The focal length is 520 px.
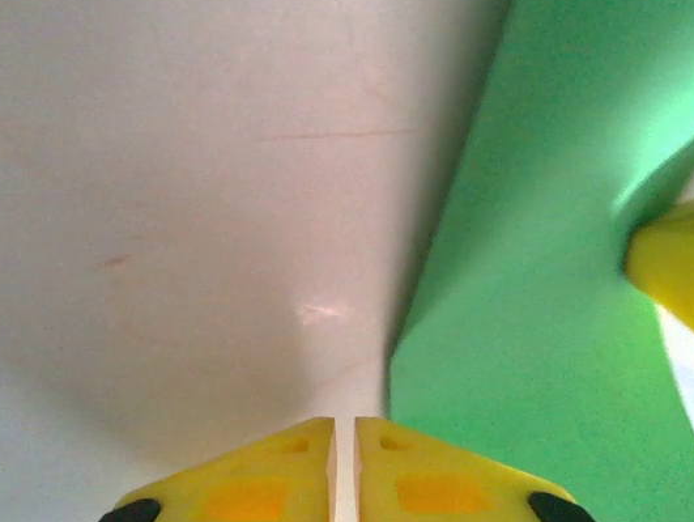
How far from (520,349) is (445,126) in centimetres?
7.1

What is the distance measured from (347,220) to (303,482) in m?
0.041

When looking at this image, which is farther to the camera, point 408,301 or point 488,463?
point 408,301

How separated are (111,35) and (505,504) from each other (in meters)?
0.073

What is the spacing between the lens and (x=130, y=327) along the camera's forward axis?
74mm

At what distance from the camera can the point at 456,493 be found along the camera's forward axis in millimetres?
71

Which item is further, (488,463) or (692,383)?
(692,383)

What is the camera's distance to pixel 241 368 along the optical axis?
8.8 cm

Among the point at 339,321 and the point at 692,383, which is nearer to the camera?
the point at 339,321

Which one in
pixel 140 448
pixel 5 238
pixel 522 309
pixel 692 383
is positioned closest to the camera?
pixel 5 238

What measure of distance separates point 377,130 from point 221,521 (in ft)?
0.198

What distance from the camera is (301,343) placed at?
0.093 m

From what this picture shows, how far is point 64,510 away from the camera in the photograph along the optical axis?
81 mm

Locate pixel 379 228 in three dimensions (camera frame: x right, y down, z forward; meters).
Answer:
(0.006, -0.006, 0.092)

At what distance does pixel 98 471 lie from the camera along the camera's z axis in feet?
0.266

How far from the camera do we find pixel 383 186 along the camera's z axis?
0.088 metres

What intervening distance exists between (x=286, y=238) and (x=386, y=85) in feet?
0.095

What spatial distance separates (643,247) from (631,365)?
44 mm

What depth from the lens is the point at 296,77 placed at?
73 millimetres

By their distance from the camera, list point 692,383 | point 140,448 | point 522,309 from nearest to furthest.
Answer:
point 140,448 → point 522,309 → point 692,383

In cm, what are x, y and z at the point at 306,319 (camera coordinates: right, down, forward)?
(-0.7, 1.0, 9.1)

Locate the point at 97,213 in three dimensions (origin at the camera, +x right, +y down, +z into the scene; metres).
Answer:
(-0.033, -0.006, 0.066)

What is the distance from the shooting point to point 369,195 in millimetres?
88
